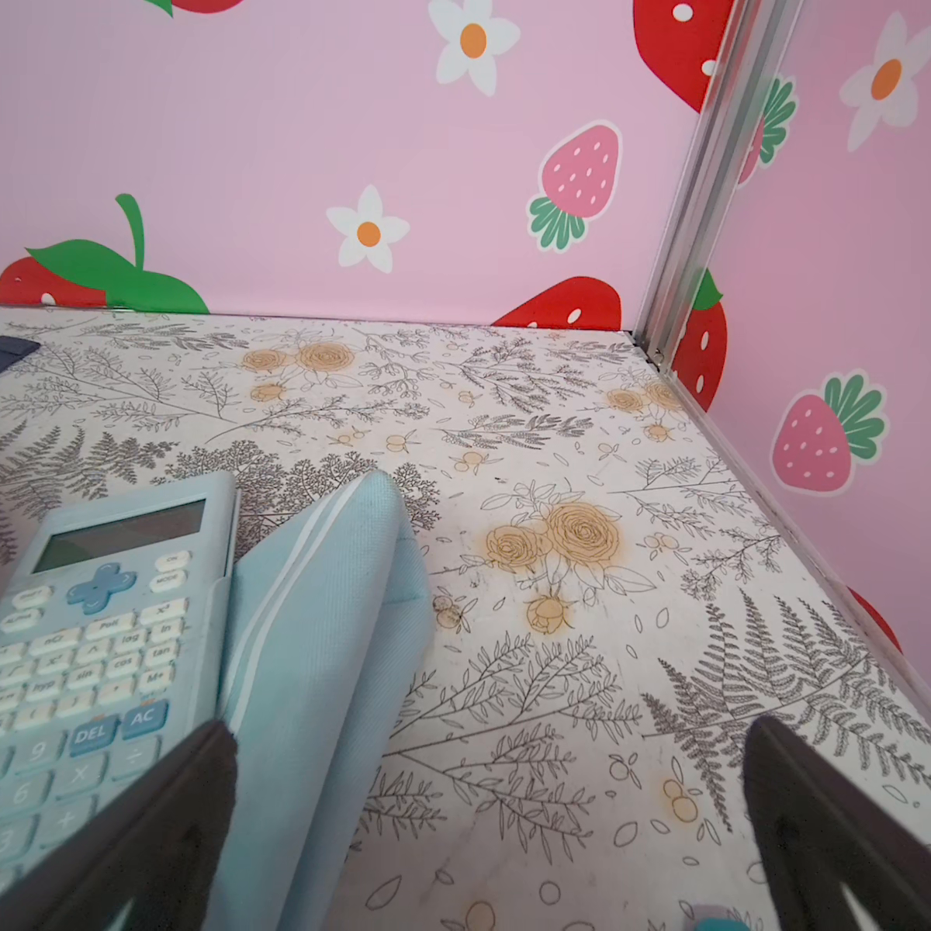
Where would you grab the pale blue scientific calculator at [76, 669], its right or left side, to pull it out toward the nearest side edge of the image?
left
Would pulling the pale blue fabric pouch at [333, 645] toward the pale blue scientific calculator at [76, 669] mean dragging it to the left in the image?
yes
